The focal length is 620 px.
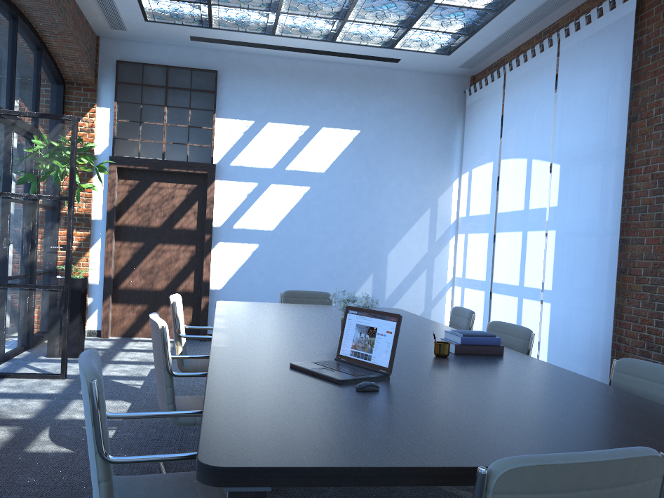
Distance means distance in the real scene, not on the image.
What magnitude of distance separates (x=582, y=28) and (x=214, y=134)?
4.75 metres

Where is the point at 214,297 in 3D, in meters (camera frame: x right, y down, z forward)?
(-1.64, 0.67, 8.60)

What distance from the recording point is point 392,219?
903 cm

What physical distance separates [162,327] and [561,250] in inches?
174

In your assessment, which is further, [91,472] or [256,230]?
[256,230]

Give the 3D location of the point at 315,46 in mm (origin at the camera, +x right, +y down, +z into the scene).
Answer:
(-212, -2646, 8223)

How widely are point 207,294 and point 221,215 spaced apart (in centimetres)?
110

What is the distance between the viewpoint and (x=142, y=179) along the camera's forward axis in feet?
27.8

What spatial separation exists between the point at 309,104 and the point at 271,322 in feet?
16.6

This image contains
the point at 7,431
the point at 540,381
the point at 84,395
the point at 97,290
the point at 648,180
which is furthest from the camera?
the point at 97,290

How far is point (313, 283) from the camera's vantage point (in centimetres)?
884

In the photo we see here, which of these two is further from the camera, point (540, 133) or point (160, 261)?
point (160, 261)

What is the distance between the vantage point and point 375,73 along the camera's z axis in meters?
8.97

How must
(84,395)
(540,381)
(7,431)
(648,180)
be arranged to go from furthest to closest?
(648,180)
(7,431)
(540,381)
(84,395)

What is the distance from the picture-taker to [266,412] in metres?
2.02

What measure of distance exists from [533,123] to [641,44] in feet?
5.62

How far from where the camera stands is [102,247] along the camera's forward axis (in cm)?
834

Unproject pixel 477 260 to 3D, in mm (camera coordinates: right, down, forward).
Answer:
(1951, 157, 8335)

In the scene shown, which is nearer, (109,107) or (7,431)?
(7,431)

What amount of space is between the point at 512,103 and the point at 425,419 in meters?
6.31

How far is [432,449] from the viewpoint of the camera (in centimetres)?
173

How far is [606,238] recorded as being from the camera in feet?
18.3

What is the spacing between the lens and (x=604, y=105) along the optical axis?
18.9 ft
